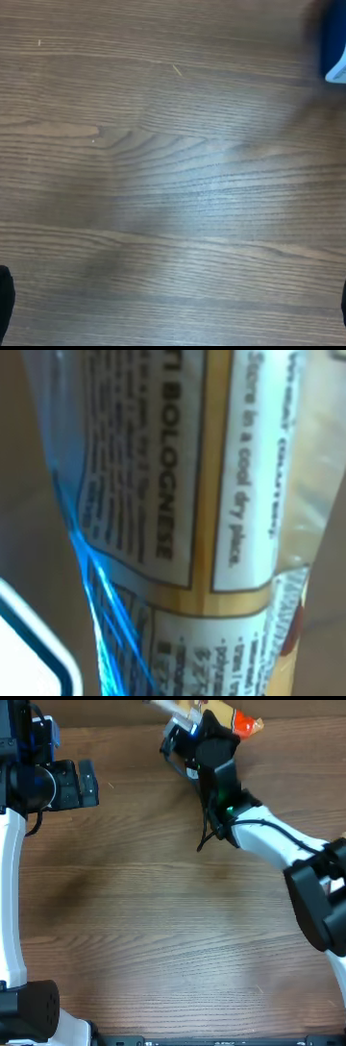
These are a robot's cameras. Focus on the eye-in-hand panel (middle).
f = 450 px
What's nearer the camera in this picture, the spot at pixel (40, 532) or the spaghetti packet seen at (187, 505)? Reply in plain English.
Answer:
The spaghetti packet seen at (187, 505), by the look of it.
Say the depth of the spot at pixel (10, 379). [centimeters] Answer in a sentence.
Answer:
It's about 25.0cm away.
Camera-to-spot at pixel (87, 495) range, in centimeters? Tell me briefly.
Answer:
Roughly 6.5cm from the viewpoint.
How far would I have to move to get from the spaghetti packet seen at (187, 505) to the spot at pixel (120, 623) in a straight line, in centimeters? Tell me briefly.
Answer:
roughly 2.1cm
